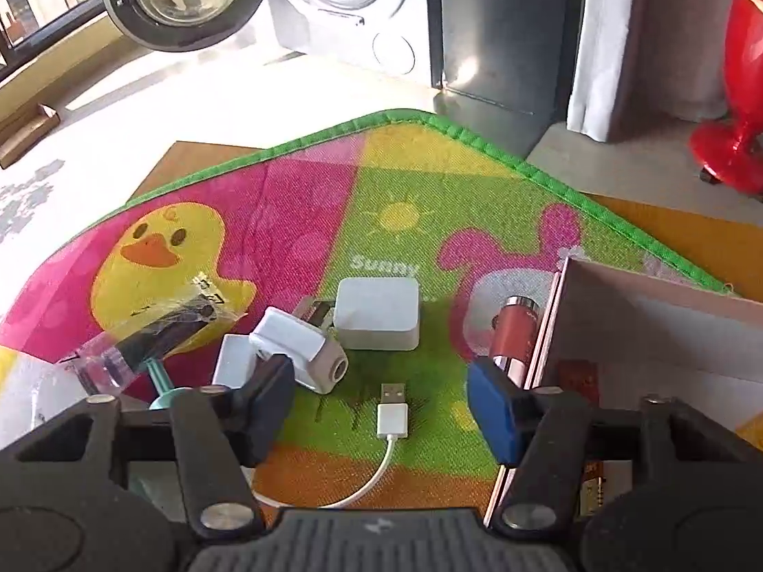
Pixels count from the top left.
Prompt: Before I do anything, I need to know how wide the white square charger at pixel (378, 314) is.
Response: about 4.4 cm

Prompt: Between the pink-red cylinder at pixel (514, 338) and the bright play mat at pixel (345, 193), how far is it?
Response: about 15.8 cm

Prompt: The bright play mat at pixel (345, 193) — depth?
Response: about 34.9 cm

